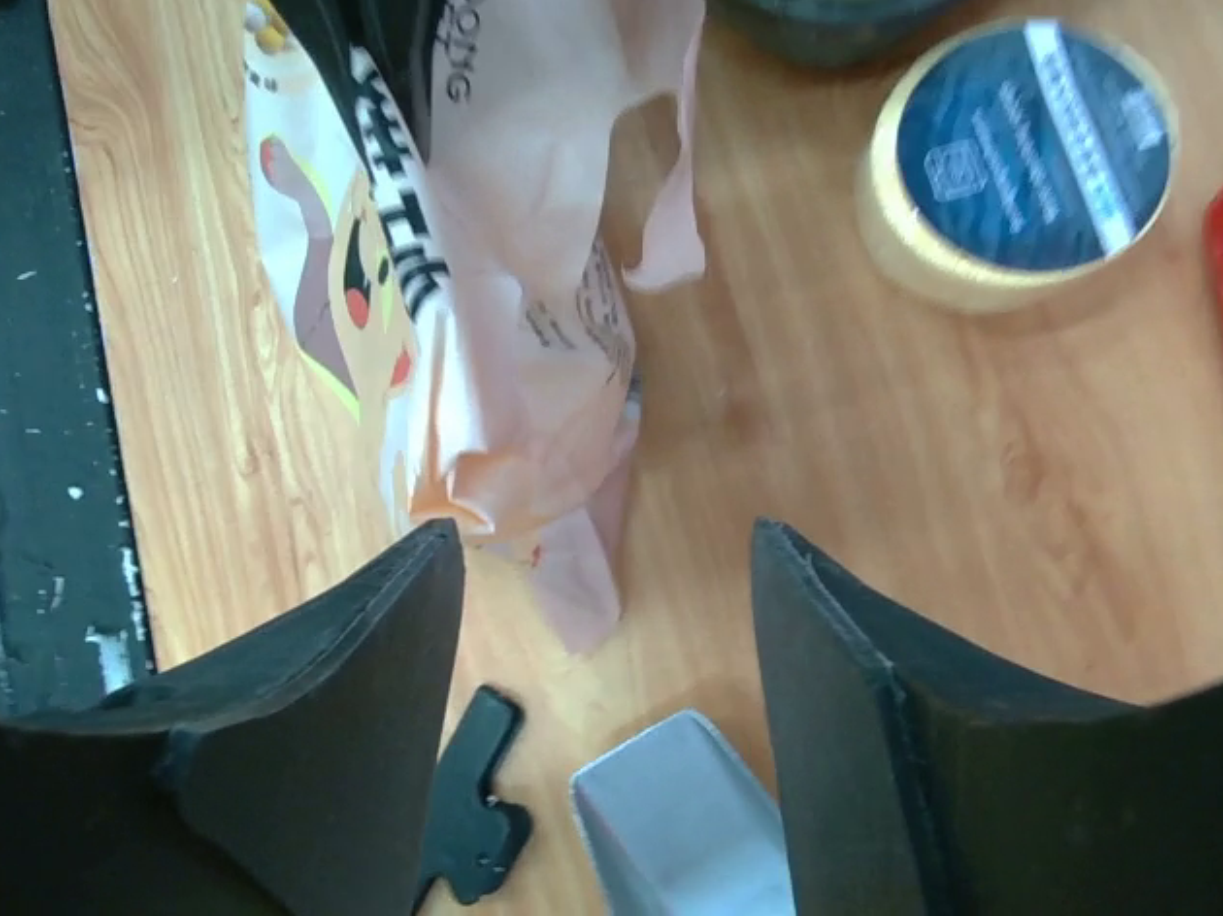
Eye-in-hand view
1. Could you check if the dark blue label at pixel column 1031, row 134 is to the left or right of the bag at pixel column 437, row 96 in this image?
Right
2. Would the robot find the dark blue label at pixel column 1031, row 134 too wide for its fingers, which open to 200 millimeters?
No
